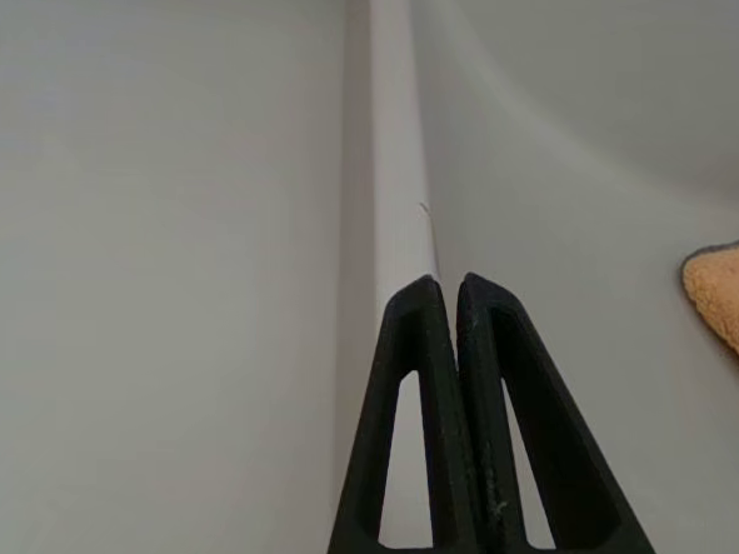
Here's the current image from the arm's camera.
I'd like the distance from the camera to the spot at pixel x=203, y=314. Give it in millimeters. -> It's 265 millimeters away.
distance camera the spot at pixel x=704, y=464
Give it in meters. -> Around 0.315 meters.
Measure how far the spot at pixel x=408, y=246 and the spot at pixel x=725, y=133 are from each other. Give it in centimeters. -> It comes to 30.1 centimeters.
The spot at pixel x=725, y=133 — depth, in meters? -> About 0.425 meters from the camera.
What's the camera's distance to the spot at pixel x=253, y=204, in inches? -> Estimated at 12.1 inches.
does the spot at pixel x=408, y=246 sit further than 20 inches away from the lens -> No
